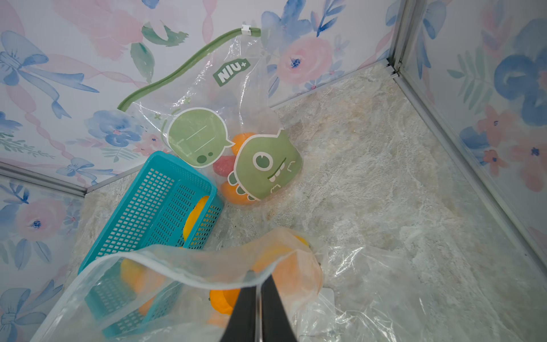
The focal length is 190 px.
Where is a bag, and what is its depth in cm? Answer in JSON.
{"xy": [217, 124], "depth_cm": 37.8}
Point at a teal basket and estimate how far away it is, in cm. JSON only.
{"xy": [147, 221], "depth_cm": 56.5}
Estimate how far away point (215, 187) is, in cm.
42.0
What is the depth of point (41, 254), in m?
0.646
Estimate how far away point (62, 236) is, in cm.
71.0
